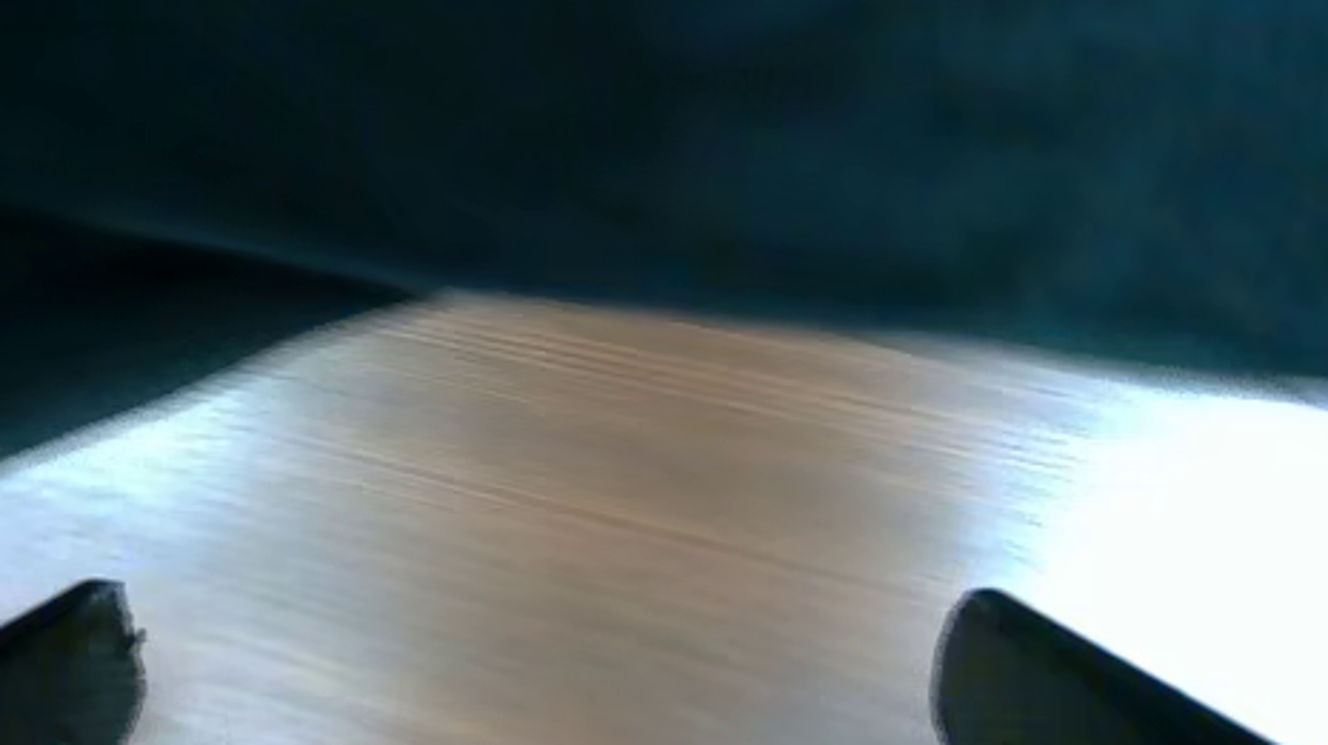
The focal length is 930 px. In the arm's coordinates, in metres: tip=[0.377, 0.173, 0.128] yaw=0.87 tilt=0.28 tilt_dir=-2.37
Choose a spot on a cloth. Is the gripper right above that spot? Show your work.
Cloth: pixel (135, 84)
Going straight down, the gripper lands at: (700, 236)
Offset right in the picture ≈ -0.138 m
Offset up in the picture ≈ 0.027 m
Picture right, in the arm's axes = (cos(yaw), sin(yaw)) = (cos(0.87), sin(0.87)) = (0.645, 0.764)
Picture up, in the arm's axes = (-sin(yaw), cos(yaw)) = (-0.764, 0.645)
Move = offset right × picture right + offset up × picture up = -0.138 × (0.645, 0.764) + 0.027 × (-0.764, 0.645) = (-0.110, -0.088) m
Goal = tip + move = (0.377, 0.173) + (-0.110, -0.088) = (0.267, 0.085) m
Length of the move = √((-0.110)² + (-0.088)²) = 0.141 m
Lined up (within 0.02 m)? 0.141 ≥ 0.02, so no
